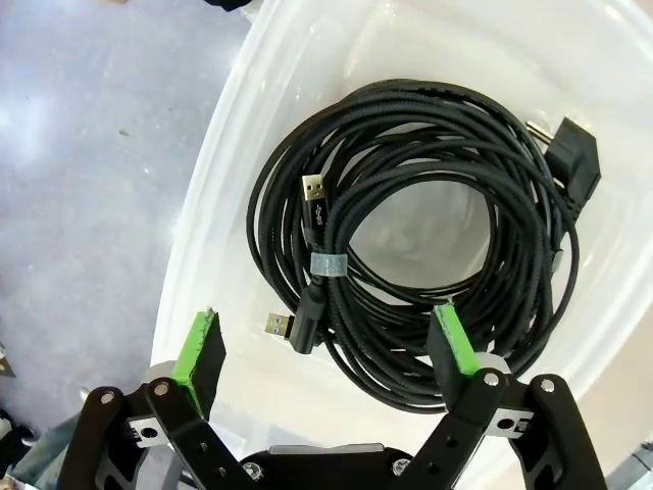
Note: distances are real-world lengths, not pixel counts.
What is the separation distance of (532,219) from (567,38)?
0.146 meters

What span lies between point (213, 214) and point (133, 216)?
107.7 cm

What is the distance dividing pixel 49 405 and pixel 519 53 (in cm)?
233.7

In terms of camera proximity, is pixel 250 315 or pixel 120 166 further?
pixel 120 166

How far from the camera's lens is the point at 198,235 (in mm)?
160

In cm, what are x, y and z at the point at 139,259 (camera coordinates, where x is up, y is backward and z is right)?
(-3.1, -113.7, -62.8)

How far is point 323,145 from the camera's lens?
198 mm

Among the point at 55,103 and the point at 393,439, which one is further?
the point at 55,103

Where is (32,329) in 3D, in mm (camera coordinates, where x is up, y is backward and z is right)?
(-366, -1306, -1370)

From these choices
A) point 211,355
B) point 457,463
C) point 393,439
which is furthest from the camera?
point 393,439

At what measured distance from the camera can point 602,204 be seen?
22.6 cm

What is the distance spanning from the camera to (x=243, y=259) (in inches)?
9.72

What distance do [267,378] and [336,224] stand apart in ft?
0.623

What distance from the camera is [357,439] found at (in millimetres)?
339

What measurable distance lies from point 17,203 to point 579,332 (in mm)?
1676

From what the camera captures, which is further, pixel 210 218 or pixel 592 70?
pixel 592 70

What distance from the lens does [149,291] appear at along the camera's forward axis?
3.894 feet

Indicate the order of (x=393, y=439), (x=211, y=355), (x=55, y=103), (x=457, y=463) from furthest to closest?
(x=55, y=103)
(x=393, y=439)
(x=211, y=355)
(x=457, y=463)

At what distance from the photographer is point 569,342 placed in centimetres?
27.2

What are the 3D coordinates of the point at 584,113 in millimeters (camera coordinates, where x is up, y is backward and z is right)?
(97, -204, 183)

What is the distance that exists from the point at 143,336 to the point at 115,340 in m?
0.143

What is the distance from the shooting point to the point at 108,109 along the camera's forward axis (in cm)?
94.5

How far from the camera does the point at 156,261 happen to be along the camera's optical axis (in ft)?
3.745
